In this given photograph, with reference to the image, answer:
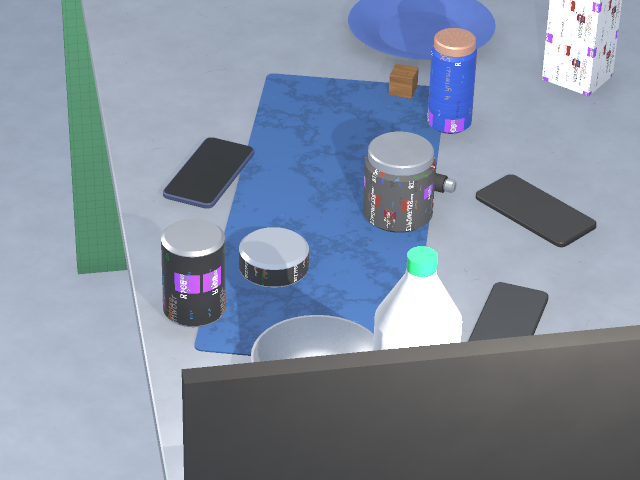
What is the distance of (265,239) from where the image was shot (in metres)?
2.50

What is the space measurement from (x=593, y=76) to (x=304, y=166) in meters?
0.44

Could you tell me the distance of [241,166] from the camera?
8.770 feet

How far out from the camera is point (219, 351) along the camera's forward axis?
2374mm

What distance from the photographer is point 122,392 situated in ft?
11.71

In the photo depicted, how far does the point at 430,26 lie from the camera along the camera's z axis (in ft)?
9.81

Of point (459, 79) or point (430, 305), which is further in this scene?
point (459, 79)

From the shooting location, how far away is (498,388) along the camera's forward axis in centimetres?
182.8

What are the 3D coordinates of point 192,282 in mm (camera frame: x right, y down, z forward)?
(-147, 49, 2366)

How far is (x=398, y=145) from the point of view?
255.1 cm

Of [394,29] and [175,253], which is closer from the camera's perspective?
[175,253]

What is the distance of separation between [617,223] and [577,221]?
5.4cm

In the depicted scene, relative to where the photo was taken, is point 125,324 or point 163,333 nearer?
point 163,333

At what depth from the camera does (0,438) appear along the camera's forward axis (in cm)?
346.5

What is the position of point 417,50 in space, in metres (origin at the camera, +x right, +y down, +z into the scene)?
(0.139, -0.271, 2.933)

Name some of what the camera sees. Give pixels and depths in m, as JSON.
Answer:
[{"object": "jar", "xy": [399, 182], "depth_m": 2.522}, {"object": "block", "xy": [403, 81], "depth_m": 2.818}]

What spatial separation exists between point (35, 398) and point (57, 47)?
1191mm

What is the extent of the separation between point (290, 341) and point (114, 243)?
1496mm
